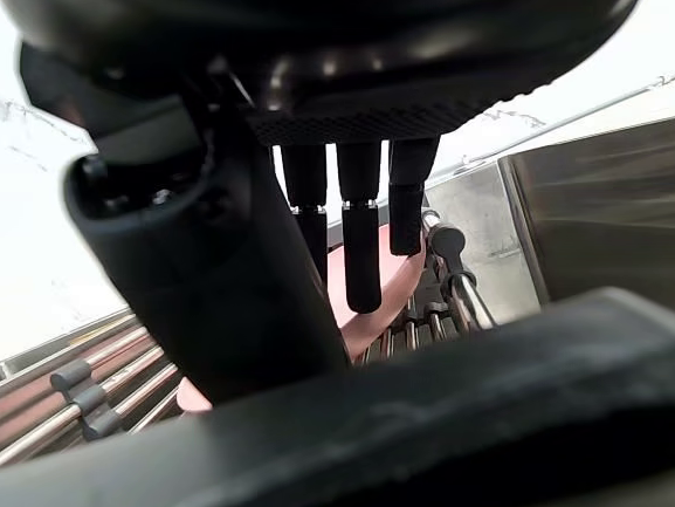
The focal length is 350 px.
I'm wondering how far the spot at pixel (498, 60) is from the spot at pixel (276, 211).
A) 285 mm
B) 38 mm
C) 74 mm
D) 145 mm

B

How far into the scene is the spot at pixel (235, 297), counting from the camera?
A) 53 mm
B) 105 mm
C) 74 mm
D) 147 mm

A

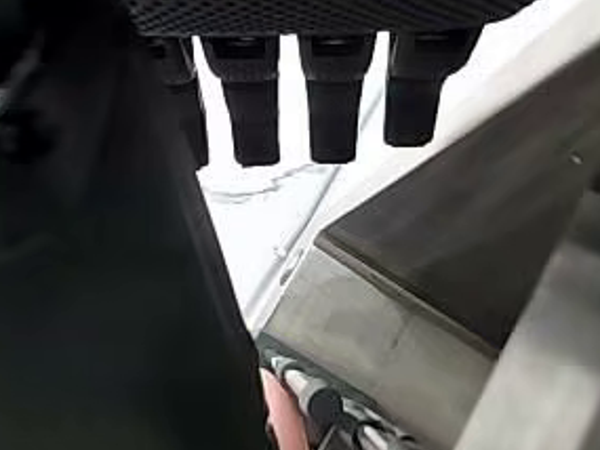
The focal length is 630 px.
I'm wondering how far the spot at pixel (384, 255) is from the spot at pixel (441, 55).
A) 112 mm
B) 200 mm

B

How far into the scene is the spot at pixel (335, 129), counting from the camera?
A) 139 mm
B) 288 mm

A

